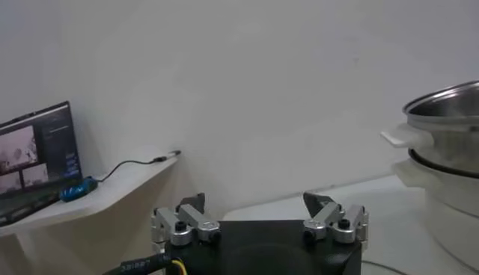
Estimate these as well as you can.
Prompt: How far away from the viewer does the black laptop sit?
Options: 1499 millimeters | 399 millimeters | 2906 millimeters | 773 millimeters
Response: 773 millimeters

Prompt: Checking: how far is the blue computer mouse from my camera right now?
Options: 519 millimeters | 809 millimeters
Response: 519 millimeters

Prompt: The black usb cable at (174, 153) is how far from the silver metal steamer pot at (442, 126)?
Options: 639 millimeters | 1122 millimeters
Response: 639 millimeters

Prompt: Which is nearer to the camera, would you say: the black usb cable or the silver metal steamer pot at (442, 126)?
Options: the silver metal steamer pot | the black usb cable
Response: the silver metal steamer pot

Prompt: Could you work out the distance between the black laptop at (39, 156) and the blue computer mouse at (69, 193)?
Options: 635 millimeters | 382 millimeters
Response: 382 millimeters

